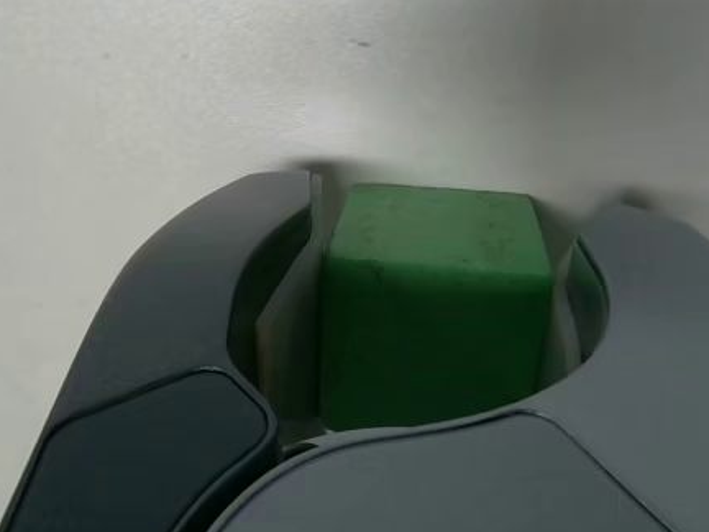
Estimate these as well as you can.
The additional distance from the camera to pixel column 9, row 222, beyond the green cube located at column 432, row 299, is 5.3 centimetres.
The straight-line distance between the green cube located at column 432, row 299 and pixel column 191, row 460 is 5.5 centimetres.
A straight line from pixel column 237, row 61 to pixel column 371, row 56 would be 2.9 centimetres long.
